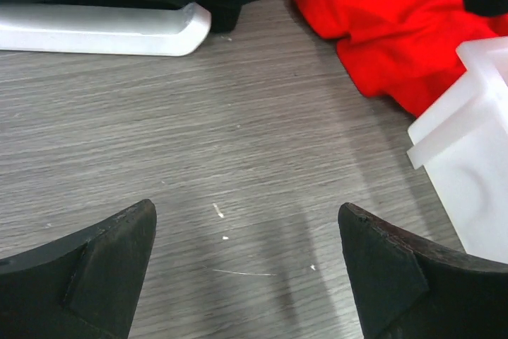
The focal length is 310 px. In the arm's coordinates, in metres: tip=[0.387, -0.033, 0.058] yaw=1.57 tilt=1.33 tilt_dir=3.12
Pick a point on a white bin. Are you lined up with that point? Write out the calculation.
White bin: pixel (482, 151)
Where the gripper would land if it went straight down: (243, 231)
Error right in the picture ≈ 0.130 m
Error up in the picture ≈ 0.033 m
Picture right, in the arm's axes = (cos(yaw), sin(yaw)) = (cos(1.57), sin(1.57)) = (0.001, 1.000)
Picture up, in the arm's axes = (-sin(yaw), cos(yaw)) = (-1.000, 0.001)
Move = error right · picture right + error up · picture up = 0.130 · (0.001, 1.000) + 0.033 · (-1.000, 0.001) = (-0.033, 0.130) m
Target = tip + move = (0.387, -0.033) + (-0.033, 0.130) = (0.354, 0.097) m
Length of the move = √((-0.033)² + 0.130²) = 0.134 m
Lined up (within 0.02 m)? 0.134 ≥ 0.02, so no
